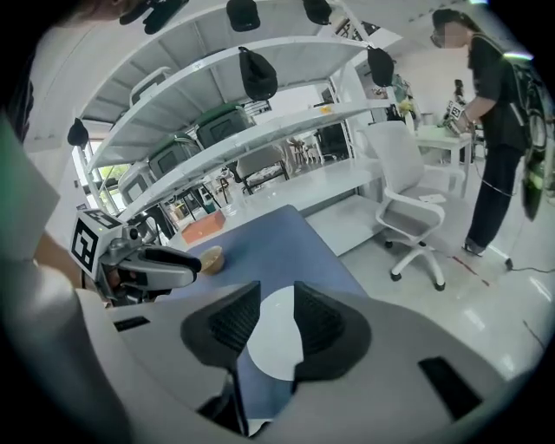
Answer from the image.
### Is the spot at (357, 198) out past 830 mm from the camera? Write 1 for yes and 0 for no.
1

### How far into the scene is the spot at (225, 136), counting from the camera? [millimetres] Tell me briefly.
The camera is separated from the spot at (225, 136) by 591 mm.

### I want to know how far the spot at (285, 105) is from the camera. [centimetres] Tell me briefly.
The spot at (285, 105) has a depth from the camera of 286.1 cm.

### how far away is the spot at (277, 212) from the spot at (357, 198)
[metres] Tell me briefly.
Measured point to point, the spot at (357, 198) and the spot at (277, 212) are 1.169 m apart.

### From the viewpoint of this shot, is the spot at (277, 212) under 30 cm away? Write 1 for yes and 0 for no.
0

